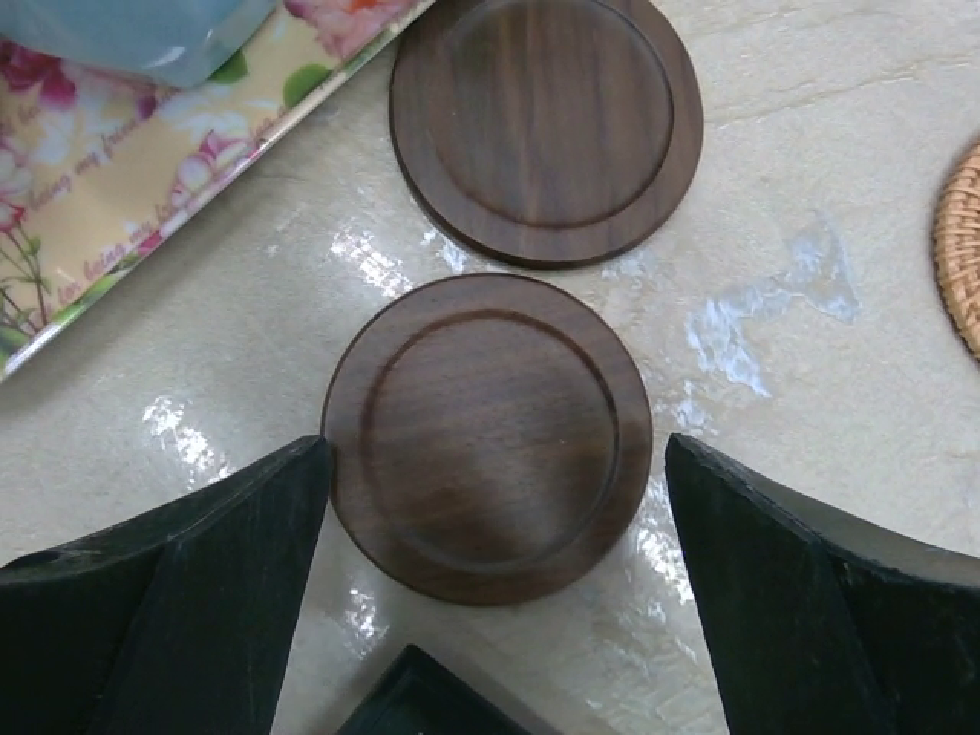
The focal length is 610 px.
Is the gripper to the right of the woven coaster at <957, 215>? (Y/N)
N
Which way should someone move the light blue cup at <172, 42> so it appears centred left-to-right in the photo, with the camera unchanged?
right
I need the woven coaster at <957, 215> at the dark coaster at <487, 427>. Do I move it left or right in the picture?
left
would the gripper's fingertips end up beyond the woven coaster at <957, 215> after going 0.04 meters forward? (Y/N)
N
